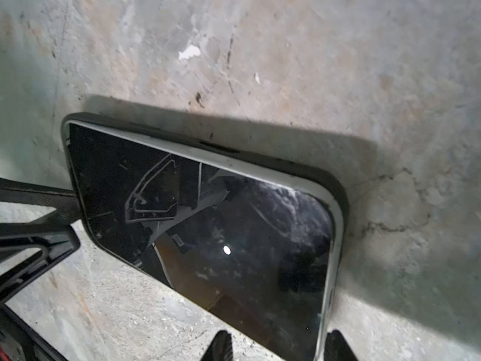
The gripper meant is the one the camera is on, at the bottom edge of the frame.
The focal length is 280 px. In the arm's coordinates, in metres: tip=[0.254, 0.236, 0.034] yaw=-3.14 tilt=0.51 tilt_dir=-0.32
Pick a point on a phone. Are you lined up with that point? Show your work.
Phone: at (225, 221)
Spot straight below the gripper: (294, 311)
Error right in the image: about -0.030 m
Error up in the image: about 0.030 m
Image right, in the arm's axes = (cos(yaw), sin(yaw)) = (cos(-3.14), sin(-3.14)) = (-1.000, -0.002)
Image up, in the arm's axes = (-sin(yaw), cos(yaw)) = (0.002, -1.000)
Move = error right * image right + error up * image up = -0.030 * (-1.000, -0.002) + 0.030 * (0.002, -1.000) = (0.030, -0.030) m
New position = tip + move = (0.254, 0.236) + (0.030, -0.030) = (0.284, 0.206) m
Distance to move = sqrt(0.030^2 + (-0.030)^2) = 0.042 m
Lined up (within 0.02 m)? 0.042 >= 0.02, so no
